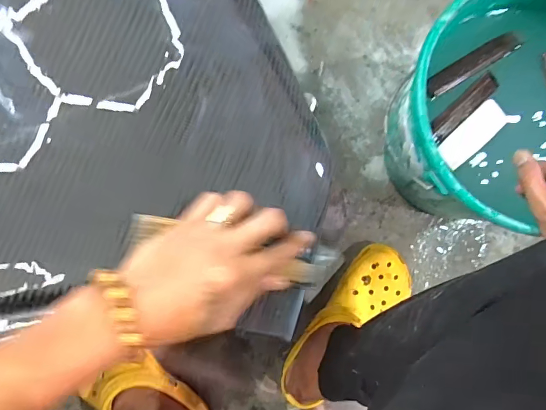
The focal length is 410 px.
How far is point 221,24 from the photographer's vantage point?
0.37 m

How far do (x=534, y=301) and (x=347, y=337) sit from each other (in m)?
0.25

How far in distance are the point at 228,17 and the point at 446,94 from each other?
0.852ft

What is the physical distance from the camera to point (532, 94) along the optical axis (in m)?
0.48

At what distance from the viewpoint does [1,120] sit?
1.157ft

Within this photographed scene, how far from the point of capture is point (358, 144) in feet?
2.15

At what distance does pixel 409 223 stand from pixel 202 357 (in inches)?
15.11

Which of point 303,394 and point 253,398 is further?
point 253,398

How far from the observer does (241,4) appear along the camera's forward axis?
0.38 meters

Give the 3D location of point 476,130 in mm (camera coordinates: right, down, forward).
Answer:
(229, -83, 447)

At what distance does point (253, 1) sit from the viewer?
0.39 meters

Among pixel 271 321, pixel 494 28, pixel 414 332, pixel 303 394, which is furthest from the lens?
pixel 303 394

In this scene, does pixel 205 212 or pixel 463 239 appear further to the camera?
pixel 463 239

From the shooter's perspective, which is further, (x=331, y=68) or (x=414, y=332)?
(x=331, y=68)

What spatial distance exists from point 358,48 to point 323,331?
0.45m

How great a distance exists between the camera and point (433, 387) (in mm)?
276

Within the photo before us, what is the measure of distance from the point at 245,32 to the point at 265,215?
0.18 metres

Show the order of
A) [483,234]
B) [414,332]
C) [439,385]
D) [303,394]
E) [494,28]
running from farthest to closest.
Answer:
[483,234] > [303,394] > [494,28] > [414,332] > [439,385]

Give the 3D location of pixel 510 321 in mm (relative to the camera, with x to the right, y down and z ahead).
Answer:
(153, 75, 255)

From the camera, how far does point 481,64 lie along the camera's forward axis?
46.1cm

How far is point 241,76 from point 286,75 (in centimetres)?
4.3

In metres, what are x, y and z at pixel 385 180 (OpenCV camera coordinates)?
(0.182, -0.040, 0.654)

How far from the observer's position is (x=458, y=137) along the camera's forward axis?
45.2 centimetres
